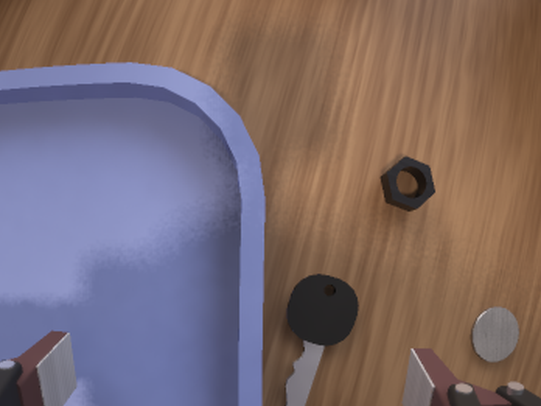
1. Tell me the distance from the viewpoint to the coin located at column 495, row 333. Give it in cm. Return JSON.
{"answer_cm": 16.1}
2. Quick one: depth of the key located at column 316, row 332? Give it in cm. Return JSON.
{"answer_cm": 15.6}
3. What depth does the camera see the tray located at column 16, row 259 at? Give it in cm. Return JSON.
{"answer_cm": 15.2}
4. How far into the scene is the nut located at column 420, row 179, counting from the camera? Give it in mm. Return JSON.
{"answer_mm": 164}
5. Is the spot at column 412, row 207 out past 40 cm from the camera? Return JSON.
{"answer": false}
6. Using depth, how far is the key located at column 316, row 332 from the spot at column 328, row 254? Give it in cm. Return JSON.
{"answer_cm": 2.7}
